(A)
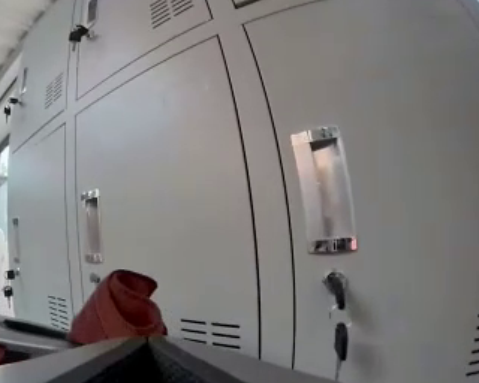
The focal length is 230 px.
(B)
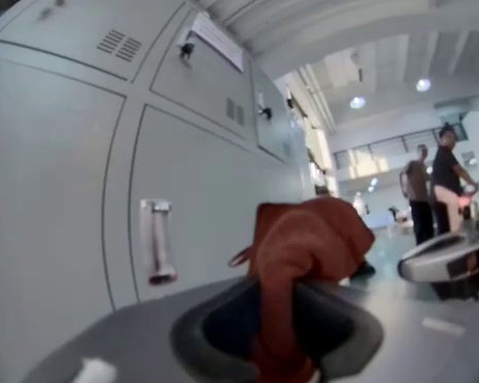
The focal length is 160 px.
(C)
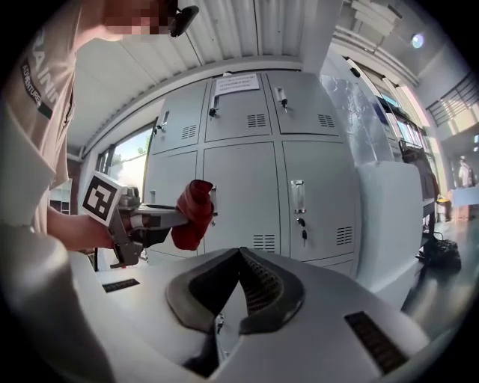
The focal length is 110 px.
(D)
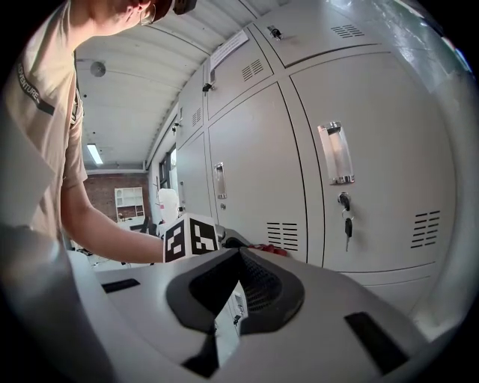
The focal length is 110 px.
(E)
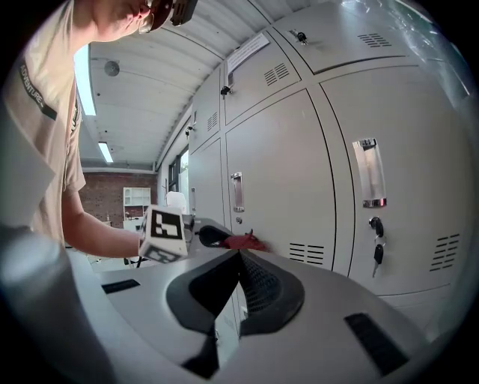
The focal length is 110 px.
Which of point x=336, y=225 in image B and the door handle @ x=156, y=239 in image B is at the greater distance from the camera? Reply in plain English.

the door handle @ x=156, y=239 in image B

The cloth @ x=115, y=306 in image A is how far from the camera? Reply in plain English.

Somewhere near 11.4 cm.

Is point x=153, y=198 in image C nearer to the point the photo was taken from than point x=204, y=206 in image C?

no

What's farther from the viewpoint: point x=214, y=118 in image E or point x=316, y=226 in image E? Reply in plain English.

Looks like point x=214, y=118 in image E.

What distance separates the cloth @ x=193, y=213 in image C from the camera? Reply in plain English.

I'd estimate 17.2 cm.

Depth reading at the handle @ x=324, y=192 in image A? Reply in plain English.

Somewhere near 20.7 cm.

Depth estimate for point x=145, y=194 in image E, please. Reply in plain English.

Maybe 337.7 cm.

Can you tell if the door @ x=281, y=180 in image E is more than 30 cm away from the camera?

no

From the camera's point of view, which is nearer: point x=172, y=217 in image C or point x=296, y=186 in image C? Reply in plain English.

Point x=172, y=217 in image C is the nearer one.

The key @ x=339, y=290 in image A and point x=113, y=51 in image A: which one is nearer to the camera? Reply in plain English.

The closer one is the key @ x=339, y=290 in image A.

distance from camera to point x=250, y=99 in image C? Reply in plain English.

Roughly 41.0 cm from the viewpoint.

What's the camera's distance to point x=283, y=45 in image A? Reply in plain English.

That's 23.2 cm.

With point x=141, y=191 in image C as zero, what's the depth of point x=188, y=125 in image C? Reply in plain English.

Something like -90.3 cm.

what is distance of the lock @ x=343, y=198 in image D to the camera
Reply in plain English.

The lock @ x=343, y=198 in image D sits about 14.3 cm away.

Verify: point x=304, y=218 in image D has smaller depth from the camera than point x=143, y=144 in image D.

yes

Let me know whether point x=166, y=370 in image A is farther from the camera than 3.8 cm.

yes

